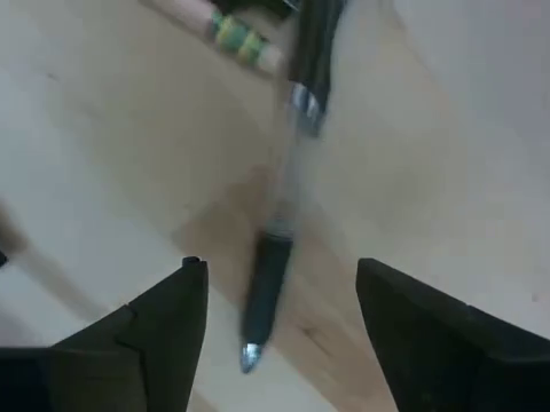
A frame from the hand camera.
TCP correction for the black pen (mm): 2 to the right, 23 up
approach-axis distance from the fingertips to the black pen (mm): 13
